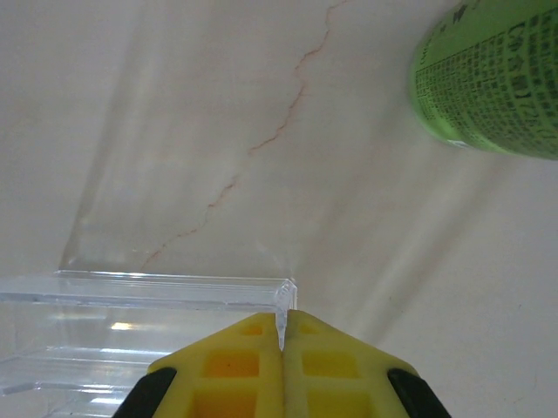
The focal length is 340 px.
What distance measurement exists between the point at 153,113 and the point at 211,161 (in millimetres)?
29

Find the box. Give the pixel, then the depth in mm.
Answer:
[131,300], 144 mm

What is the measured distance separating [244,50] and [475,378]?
16.7 cm

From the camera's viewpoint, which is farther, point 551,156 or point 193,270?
point 193,270

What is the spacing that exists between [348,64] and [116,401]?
0.181m

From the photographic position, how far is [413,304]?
143 mm

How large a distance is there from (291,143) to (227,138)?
25 mm

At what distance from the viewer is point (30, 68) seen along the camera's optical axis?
131 mm

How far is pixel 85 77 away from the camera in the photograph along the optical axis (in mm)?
131

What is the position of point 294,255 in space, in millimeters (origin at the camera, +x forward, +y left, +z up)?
(141, -7, -19)

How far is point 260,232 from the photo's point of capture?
0.459 feet

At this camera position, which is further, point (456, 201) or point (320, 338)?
point (456, 201)

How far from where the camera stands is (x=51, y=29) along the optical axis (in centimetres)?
12.7

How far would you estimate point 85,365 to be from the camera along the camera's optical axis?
0.157 meters

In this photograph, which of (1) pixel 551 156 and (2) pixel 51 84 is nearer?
(1) pixel 551 156

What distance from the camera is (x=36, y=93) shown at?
0.133m

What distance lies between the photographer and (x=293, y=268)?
0.468ft

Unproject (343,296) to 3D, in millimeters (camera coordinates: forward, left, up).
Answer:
(144, -28, -37)
